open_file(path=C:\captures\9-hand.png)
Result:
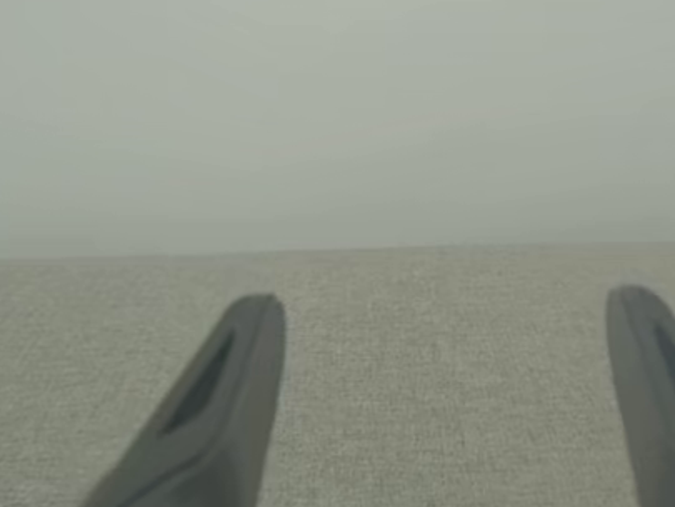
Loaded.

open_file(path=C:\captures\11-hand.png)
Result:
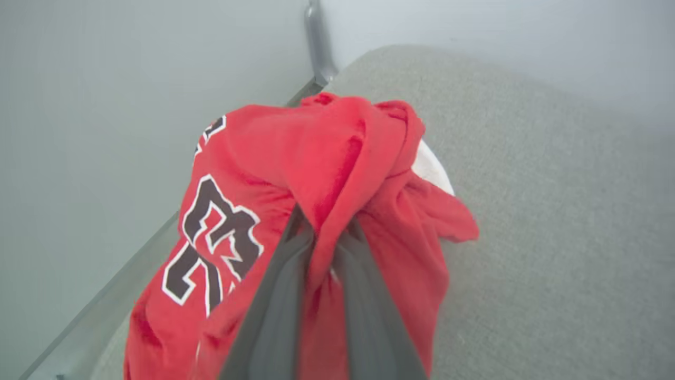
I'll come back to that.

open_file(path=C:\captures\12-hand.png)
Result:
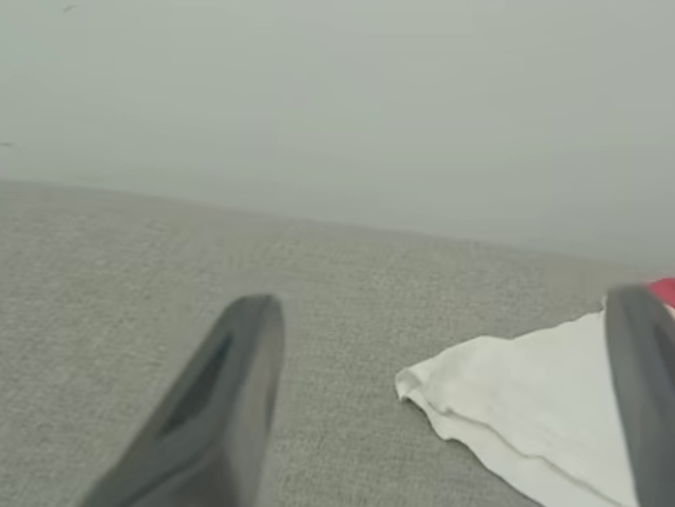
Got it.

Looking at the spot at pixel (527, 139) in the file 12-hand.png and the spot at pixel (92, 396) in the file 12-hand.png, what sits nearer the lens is the spot at pixel (92, 396) in the file 12-hand.png.
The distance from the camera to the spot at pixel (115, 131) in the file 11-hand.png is 37.6 cm.
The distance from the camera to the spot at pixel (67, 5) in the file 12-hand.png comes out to 59.2 cm.
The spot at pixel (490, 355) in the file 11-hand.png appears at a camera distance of 16.6 cm.
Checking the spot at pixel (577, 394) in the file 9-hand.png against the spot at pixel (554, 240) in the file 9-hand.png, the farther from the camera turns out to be the spot at pixel (554, 240) in the file 9-hand.png.
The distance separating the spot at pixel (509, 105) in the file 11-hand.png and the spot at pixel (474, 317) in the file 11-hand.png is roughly 22.8 cm.
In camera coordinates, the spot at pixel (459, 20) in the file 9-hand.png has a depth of 57.5 cm.
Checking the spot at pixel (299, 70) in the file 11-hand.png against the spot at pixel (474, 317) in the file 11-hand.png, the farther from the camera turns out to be the spot at pixel (299, 70) in the file 11-hand.png.
